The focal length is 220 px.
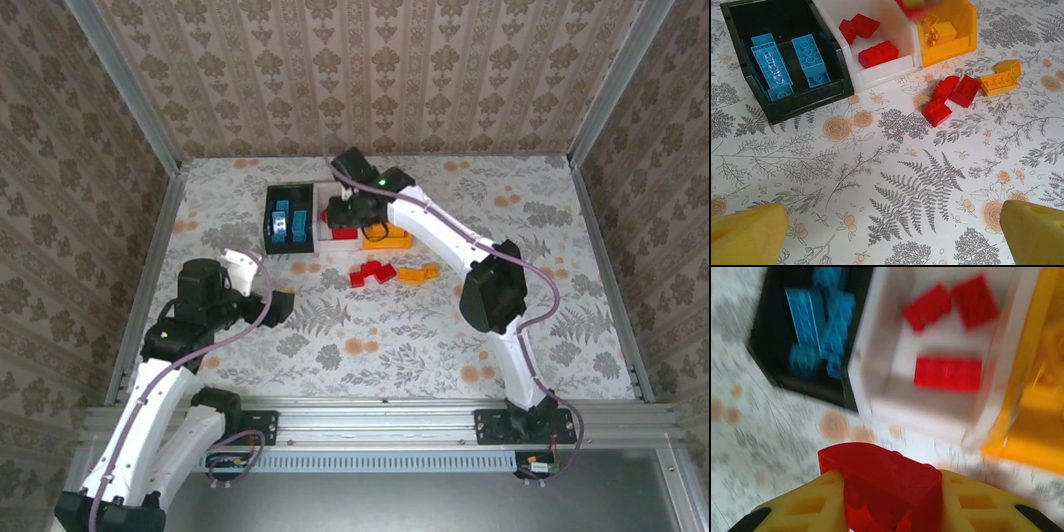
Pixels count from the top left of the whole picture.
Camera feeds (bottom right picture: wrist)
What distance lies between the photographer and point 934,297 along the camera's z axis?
0.685 ft

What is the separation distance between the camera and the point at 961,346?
0.749 feet

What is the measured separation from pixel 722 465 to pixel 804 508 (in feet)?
1.164

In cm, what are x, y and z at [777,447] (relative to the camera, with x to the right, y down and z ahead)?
(-15.4, 6.6, 29.6)

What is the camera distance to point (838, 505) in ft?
0.237

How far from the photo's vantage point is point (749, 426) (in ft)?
1.025

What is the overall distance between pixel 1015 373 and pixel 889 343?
4.87 inches

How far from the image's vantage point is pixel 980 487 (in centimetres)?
7.4

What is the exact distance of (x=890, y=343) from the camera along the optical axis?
0.742 feet

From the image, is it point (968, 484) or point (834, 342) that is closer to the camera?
point (968, 484)

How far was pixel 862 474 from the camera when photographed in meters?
0.081

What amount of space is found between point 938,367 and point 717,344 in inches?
13.81

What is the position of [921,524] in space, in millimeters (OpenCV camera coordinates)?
(12, 44, 76)

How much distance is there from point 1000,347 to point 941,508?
0.402 ft

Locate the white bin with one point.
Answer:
(932, 410)

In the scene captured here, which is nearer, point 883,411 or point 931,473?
point 931,473

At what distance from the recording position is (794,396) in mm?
291

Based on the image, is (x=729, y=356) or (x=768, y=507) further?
(x=729, y=356)
